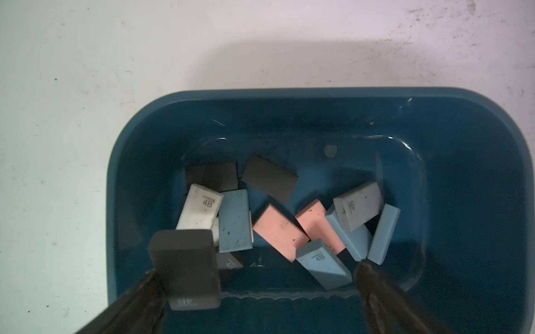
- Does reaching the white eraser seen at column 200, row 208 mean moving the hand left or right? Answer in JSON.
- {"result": "left"}
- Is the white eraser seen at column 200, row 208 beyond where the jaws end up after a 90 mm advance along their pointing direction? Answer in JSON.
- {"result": false}
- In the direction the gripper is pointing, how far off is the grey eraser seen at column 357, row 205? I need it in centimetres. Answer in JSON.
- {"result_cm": 5.6}
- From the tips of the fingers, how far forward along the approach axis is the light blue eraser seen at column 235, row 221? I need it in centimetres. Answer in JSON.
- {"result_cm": 5.2}
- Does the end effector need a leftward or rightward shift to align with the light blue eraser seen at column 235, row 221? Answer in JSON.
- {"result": "left"}
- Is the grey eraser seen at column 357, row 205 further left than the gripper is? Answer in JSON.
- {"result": false}
